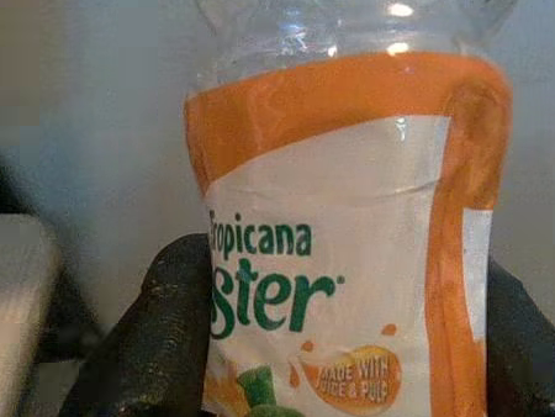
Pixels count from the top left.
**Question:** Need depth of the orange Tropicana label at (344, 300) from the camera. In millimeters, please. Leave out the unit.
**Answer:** 63

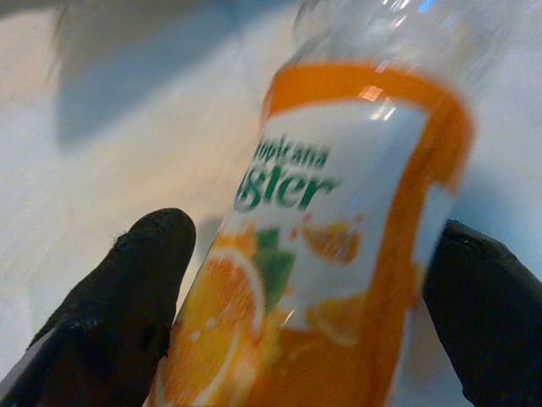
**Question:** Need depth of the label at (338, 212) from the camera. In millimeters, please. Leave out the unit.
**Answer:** 70

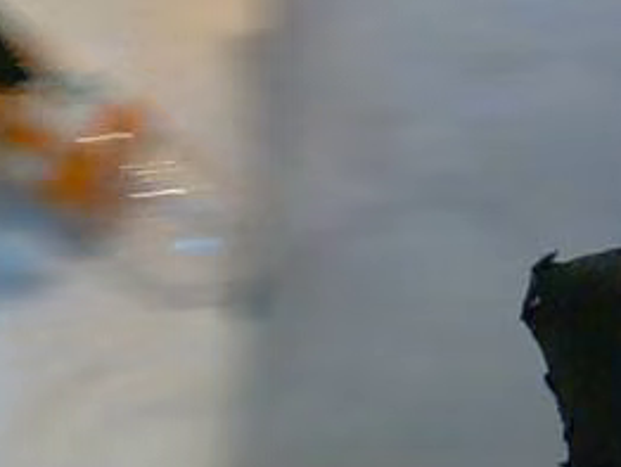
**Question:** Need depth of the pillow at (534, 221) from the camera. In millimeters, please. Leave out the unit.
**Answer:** 209

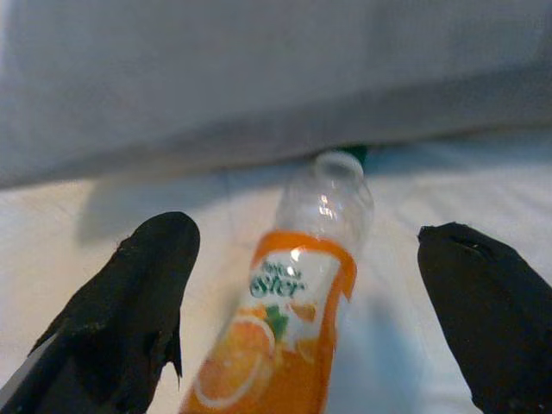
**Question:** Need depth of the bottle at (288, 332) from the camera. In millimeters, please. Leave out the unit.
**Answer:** 150

